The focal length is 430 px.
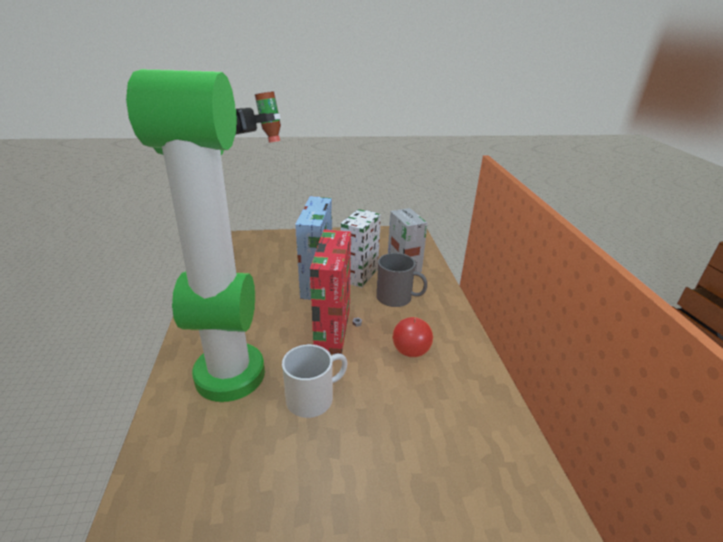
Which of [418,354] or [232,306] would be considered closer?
[232,306]

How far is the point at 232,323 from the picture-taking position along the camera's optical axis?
2.296ft

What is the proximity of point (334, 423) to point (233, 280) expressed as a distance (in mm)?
301

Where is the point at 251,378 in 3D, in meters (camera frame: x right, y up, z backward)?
(-0.201, -0.197, -0.786)

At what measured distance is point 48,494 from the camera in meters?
1.459

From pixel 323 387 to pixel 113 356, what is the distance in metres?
1.703

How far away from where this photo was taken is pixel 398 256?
105.8 centimetres

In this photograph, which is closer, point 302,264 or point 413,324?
point 413,324

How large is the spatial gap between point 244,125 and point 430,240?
65.9 cm

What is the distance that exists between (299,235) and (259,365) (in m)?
0.301

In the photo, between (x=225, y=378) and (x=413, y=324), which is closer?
(x=225, y=378)

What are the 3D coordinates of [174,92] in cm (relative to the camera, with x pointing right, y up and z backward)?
(-23.3, 22.3, -53.8)

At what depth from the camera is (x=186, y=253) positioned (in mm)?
657

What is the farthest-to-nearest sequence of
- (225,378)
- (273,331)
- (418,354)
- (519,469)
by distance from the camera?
1. (273,331)
2. (418,354)
3. (225,378)
4. (519,469)

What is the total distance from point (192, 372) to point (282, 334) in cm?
20.7

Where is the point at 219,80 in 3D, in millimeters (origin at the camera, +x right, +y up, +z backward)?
(-185, 247, -558)

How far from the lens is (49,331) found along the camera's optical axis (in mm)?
2150

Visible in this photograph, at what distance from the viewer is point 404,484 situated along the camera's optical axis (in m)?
0.658

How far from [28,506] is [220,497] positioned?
1273 mm

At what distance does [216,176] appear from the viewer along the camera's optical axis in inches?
24.23

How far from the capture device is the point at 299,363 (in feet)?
2.603

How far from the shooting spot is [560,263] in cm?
94.6

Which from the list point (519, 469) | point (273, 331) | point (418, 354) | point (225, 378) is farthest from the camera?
point (273, 331)
